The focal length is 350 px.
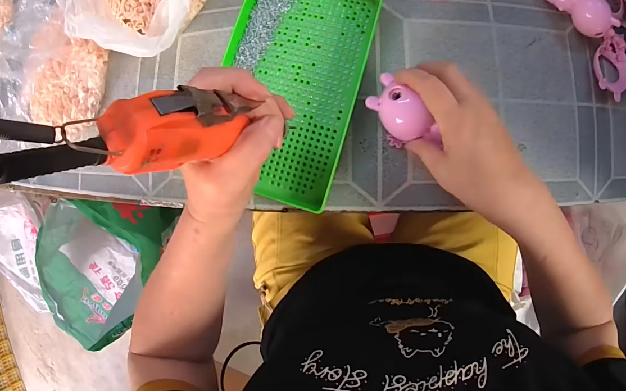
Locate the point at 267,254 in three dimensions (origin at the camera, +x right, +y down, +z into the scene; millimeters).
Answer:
(-70, 92, 523)

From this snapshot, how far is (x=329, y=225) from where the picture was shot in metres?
0.544

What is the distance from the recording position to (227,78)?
0.627 feet

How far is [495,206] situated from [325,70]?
219 mm

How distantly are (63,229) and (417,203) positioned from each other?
738 millimetres

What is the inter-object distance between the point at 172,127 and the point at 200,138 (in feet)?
0.084

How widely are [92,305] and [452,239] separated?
78.5 centimetres

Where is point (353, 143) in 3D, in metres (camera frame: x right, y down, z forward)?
(0.043, -0.054, 0.359)

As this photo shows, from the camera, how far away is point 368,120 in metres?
0.354

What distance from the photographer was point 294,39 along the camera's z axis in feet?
1.142

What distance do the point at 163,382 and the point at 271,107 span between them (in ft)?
0.864

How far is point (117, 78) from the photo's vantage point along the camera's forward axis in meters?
0.398

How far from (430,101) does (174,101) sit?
195mm

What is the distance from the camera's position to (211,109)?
0.160 metres

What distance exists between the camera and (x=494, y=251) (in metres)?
0.455

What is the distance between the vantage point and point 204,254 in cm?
27.3

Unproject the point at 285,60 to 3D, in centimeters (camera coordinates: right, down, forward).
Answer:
(-3.0, -14.5, 35.1)

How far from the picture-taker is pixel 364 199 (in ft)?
1.183
